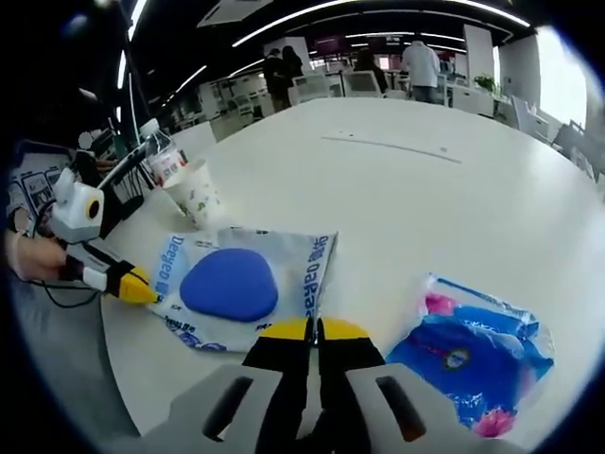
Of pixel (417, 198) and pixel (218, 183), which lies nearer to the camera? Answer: pixel (417, 198)
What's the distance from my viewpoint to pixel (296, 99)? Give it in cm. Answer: 246.3 centimetres
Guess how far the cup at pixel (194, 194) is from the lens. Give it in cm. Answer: 22.0 centimetres
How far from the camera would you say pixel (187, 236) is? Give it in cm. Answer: 22.1 centimetres
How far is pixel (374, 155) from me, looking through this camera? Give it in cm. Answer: 31.1 centimetres
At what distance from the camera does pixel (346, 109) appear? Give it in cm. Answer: 61.6 centimetres
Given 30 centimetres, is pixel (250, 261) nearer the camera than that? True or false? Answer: true
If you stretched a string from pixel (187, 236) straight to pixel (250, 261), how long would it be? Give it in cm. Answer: 11.1 centimetres
